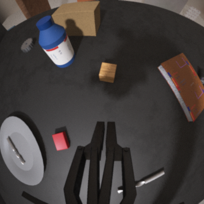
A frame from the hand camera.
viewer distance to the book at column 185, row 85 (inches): 7.9
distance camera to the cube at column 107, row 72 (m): 0.200
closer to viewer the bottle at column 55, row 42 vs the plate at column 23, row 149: bottle
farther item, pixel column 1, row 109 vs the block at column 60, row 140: pixel column 1, row 109
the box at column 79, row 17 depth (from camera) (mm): 191
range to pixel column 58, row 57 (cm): 19.5
